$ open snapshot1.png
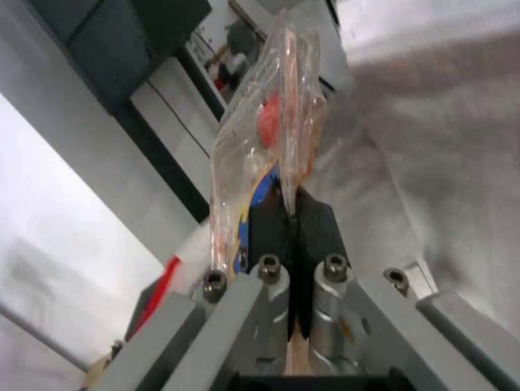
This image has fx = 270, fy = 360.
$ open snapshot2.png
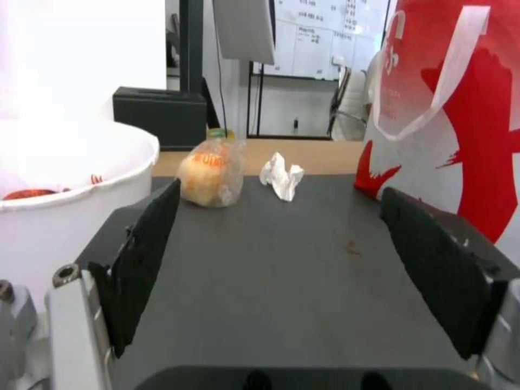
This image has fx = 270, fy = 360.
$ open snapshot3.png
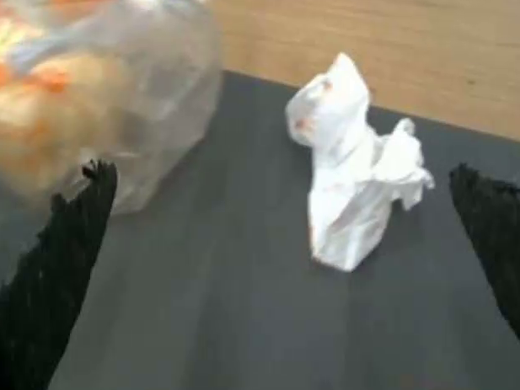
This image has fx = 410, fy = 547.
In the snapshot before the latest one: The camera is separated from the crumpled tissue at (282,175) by 48 centimeters.
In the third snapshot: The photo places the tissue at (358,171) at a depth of 19 centimeters.
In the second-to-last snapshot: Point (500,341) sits 7 centimeters from the camera.
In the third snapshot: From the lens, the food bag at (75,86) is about 15 centimeters away.
